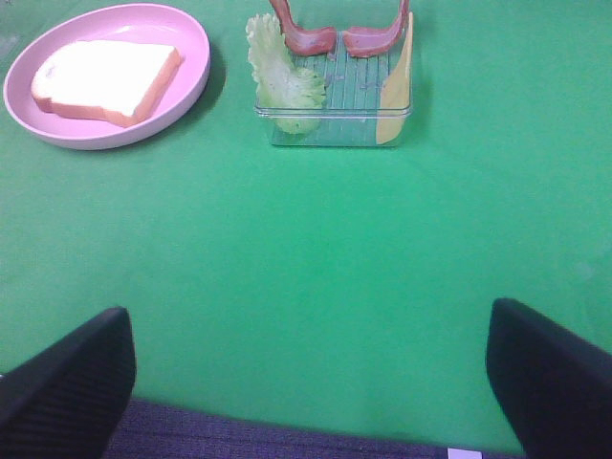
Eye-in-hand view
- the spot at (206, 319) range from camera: 348mm.
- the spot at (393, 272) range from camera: 352mm.
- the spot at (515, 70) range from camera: 453mm.
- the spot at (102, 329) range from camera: 102mm.
